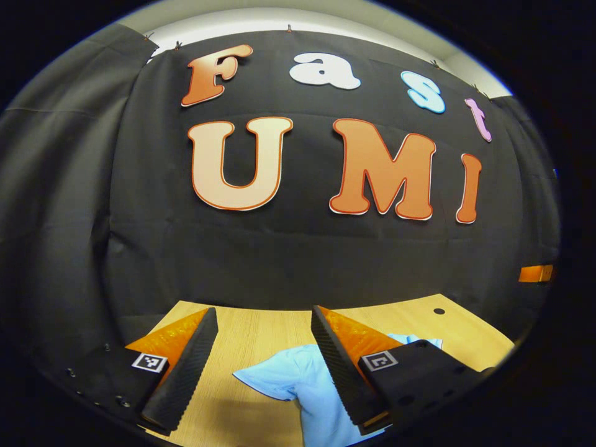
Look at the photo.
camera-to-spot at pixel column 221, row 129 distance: 54 cm
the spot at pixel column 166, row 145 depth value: 53 cm
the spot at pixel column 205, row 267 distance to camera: 59 cm
